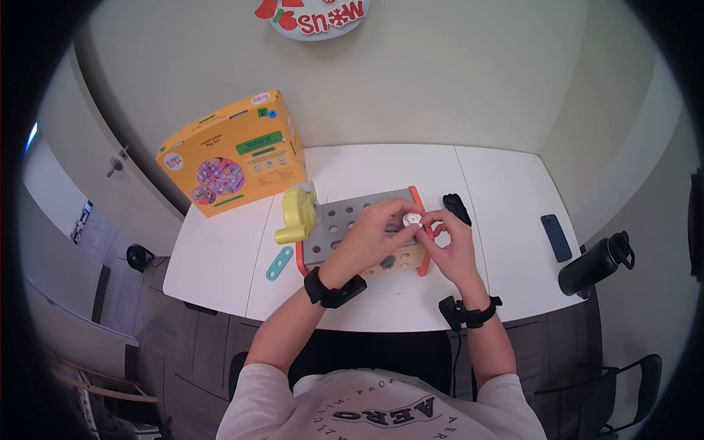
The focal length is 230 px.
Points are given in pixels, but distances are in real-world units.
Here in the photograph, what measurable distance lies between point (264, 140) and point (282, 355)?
49.2 centimetres

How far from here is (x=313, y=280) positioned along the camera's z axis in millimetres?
311

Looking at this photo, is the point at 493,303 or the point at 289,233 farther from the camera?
the point at 493,303

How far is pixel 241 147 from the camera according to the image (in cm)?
50.6

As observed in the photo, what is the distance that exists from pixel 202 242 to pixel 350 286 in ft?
1.829

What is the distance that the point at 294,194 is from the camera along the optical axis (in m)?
0.290

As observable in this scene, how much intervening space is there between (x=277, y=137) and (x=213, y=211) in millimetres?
363

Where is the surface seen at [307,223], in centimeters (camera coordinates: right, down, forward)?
(-7.7, -0.1, 30.6)

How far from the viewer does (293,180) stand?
647mm

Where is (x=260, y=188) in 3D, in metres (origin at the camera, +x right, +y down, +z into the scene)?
(-0.316, -0.112, 0.644)

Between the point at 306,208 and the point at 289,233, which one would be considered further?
the point at 306,208

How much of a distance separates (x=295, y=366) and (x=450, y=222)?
54.9 cm

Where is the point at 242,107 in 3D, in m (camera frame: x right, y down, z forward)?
(-0.286, -0.278, 0.431)

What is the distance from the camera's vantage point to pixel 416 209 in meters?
0.342

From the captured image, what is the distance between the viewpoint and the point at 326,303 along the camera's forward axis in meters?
0.319

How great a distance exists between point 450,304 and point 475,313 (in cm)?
6.0

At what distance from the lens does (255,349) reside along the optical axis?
294 millimetres

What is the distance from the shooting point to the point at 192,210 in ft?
2.236

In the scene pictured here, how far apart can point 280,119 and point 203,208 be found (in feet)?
1.370

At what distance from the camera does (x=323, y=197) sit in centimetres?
65.7
